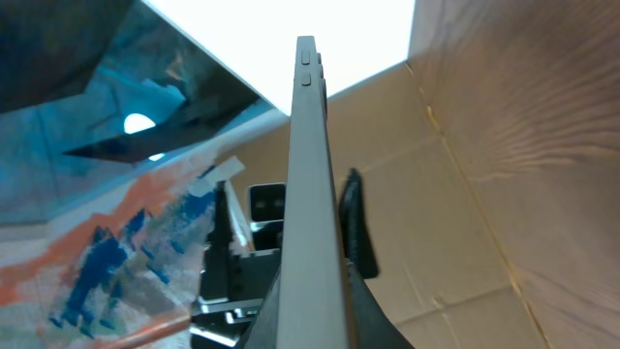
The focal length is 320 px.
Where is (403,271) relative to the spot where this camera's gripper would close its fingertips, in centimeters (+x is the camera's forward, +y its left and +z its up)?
(68.9, -24.1, -21.3)

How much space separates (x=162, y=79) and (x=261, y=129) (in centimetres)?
29.9

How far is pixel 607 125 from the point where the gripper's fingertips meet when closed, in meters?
0.31

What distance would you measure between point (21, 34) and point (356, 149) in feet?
2.18

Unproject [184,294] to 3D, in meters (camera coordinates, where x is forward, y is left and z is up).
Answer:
(0.880, 0.345, -0.341)

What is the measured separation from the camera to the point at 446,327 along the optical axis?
2.476 feet

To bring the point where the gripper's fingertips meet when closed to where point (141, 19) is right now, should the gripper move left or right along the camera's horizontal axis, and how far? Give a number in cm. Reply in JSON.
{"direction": "left", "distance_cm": 24.6}

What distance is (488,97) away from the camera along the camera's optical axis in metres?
0.45

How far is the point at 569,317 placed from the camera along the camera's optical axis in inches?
20.25

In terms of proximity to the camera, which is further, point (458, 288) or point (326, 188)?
point (458, 288)

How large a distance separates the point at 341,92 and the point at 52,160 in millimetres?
727

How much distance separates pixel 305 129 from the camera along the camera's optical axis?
114 millimetres

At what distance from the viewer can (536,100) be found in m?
0.34

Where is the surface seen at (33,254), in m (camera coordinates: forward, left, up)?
(1.009, 0.887, -0.265)

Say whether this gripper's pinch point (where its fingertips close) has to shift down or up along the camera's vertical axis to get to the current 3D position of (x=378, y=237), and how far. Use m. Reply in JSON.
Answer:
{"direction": "down", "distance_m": 0.131}

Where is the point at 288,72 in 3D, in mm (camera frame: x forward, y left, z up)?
(658, 39, 211)

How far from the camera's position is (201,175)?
885mm

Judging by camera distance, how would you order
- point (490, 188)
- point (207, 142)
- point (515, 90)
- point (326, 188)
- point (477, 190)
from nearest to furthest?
point (326, 188), point (515, 90), point (490, 188), point (477, 190), point (207, 142)

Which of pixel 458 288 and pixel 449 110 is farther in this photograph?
pixel 458 288

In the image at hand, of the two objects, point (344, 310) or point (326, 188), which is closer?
point (344, 310)

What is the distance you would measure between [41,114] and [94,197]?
18.23 inches

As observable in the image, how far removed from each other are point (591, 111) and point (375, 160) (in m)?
0.55

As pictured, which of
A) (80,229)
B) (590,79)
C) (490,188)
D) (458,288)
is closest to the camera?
(590,79)

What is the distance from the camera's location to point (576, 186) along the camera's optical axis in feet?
1.11

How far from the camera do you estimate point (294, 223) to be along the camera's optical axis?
0.276ft

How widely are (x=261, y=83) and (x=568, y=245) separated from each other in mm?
587

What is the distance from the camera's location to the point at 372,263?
224 millimetres
